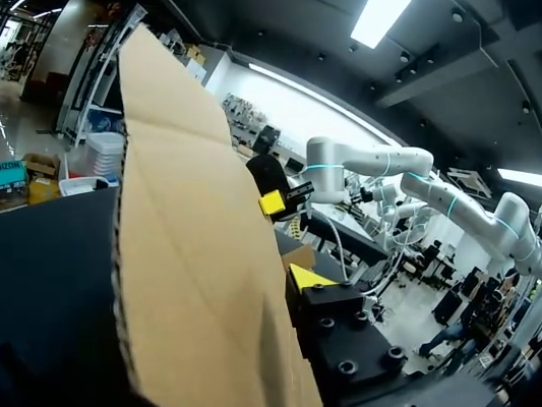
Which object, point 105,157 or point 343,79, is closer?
point 105,157

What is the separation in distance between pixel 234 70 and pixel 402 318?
6103 mm

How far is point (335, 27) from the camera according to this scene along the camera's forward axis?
252.3 centimetres

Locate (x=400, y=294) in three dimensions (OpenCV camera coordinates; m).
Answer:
(2.374, 1.703, 3.170)

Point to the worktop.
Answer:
(24, 255)

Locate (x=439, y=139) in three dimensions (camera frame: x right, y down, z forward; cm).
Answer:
(430.2, -148.8, 400.4)

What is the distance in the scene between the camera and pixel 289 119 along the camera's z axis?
474.5cm

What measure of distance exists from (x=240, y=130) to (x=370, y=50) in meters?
3.360

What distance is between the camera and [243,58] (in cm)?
417.8

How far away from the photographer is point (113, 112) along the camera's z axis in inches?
87.01

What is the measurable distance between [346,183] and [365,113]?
2976 millimetres

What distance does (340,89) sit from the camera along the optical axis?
4055mm

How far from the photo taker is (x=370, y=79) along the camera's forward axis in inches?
143.42

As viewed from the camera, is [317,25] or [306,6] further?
[317,25]

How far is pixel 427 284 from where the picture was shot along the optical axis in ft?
15.864

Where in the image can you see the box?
(197, 255)

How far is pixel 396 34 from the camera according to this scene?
6.093ft

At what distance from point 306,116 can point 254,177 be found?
4872 millimetres

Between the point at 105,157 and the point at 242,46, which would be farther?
the point at 242,46
